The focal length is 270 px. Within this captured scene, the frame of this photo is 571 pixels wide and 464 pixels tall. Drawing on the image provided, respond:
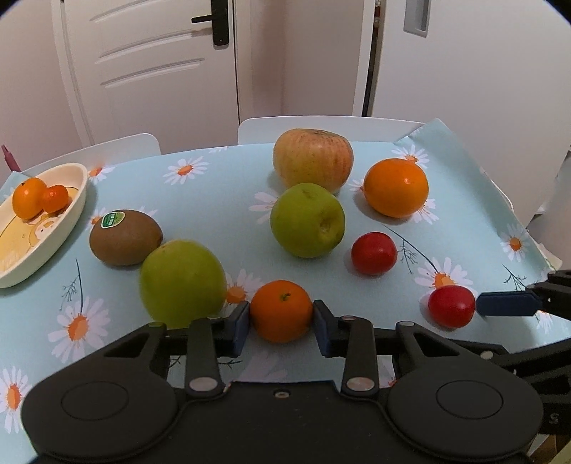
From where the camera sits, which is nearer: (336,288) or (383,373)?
(383,373)

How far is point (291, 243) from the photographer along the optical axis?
179 mm

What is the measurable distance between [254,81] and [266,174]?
37.43 inches

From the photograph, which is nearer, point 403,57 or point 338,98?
point 403,57

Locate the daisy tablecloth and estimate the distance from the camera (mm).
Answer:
(214, 192), 254 mm

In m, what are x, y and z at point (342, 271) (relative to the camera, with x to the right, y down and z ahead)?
(0.044, 0.018, 0.192)

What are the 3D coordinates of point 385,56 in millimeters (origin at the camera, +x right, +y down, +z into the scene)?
(156, -288, 303)

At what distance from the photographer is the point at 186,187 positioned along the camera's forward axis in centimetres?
26.2

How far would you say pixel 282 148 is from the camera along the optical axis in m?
0.217

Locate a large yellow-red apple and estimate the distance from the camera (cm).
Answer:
(312, 160), 20.6 cm

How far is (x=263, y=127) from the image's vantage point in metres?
0.306

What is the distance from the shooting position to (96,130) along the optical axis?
96.8 cm

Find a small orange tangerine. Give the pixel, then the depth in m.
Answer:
(281, 310), 0.133 m

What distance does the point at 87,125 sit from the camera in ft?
3.062

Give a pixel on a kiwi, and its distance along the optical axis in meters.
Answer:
(126,237), 0.171 meters

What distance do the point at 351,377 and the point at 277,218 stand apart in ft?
0.421

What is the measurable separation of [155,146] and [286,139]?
0.618ft

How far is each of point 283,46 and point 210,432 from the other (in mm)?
1150

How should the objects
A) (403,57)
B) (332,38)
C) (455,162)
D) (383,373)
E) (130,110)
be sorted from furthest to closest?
(130,110) > (332,38) > (403,57) > (455,162) > (383,373)

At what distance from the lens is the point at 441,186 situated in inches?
10.85

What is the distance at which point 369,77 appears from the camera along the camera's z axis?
0.338 meters

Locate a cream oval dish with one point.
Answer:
(53, 232)
